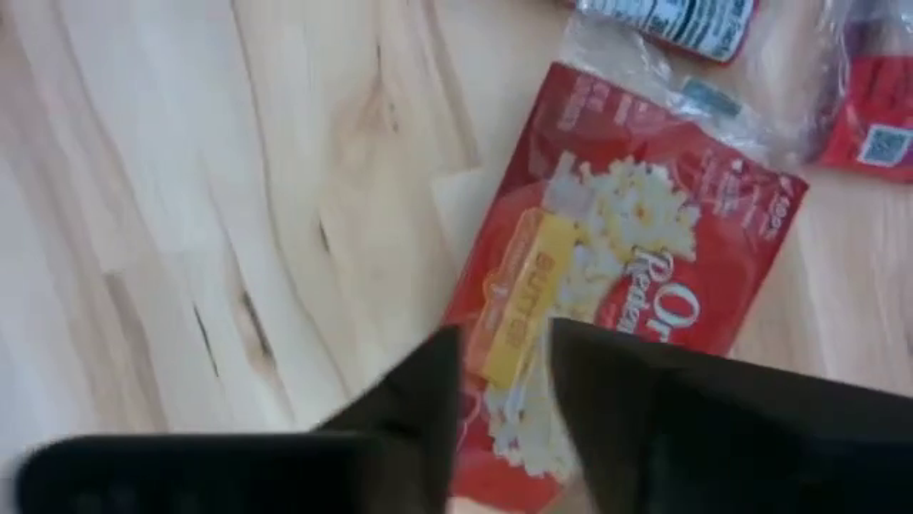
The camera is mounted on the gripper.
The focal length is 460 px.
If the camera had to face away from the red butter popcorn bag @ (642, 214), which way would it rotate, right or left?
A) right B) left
B
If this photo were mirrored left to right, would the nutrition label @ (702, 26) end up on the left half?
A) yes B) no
A
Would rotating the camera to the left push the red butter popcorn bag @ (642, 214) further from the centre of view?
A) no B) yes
B
